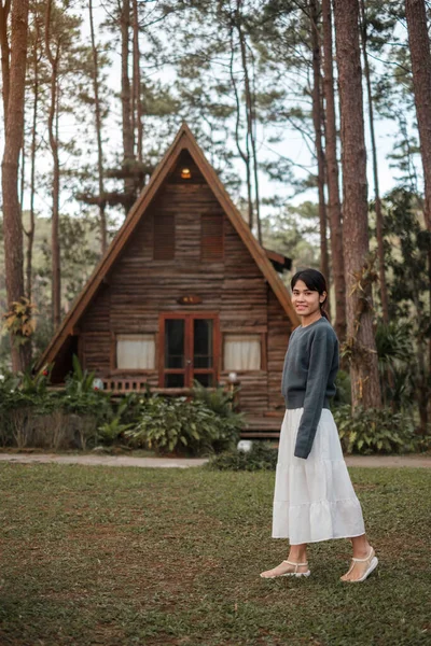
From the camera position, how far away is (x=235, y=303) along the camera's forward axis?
18781mm

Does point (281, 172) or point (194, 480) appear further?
point (281, 172)

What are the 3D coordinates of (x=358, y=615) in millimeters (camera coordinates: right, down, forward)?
(790, 1618, 4512)

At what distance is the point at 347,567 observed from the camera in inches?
223

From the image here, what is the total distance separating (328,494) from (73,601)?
167 cm

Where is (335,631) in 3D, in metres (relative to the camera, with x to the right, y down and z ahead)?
(0.63, 1.62, 4.28)

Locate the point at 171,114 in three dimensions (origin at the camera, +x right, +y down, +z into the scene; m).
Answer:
(-1.94, -9.25, 36.19)

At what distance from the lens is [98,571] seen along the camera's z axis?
5602 millimetres

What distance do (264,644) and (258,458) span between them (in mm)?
7550

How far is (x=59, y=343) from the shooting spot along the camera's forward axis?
17734 millimetres

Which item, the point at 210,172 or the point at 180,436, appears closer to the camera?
the point at 180,436

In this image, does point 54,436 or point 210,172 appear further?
point 210,172

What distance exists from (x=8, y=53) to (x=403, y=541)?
18849 mm

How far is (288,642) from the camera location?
4172mm

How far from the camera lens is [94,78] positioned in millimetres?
33000

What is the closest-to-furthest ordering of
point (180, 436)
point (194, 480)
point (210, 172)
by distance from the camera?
point (194, 480) < point (180, 436) < point (210, 172)

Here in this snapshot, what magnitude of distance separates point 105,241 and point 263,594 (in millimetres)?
26762

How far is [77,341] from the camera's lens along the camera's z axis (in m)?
19.4

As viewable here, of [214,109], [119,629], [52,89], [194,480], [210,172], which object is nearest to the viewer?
[119,629]

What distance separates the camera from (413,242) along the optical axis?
982 inches

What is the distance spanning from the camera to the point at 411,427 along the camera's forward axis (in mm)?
14219

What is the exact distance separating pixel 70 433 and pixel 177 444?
1.91 meters

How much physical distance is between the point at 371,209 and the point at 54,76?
43.9 ft
